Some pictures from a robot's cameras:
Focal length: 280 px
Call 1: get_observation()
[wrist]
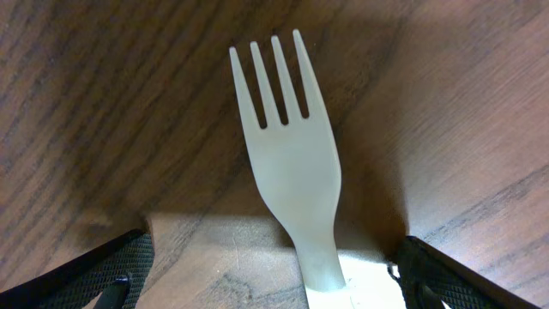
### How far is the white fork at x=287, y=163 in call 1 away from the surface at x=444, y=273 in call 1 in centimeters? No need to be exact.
~5 centimeters

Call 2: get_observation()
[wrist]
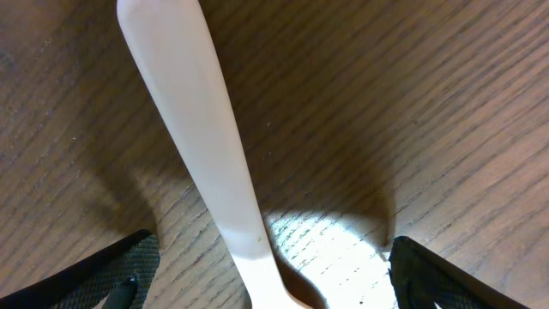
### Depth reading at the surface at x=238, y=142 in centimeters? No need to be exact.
~8 centimeters

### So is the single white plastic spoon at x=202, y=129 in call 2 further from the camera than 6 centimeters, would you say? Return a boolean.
True

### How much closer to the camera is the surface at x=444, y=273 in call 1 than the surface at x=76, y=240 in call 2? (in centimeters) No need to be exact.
3 centimeters

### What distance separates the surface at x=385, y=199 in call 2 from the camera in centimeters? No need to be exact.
~9 centimeters

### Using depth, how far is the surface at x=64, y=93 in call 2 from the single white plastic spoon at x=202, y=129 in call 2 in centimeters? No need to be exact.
~4 centimeters

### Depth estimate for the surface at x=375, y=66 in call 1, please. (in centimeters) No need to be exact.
~8 centimeters

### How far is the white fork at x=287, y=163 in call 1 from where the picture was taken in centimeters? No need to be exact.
~9 centimeters

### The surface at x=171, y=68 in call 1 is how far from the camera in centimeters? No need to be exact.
~8 centimeters

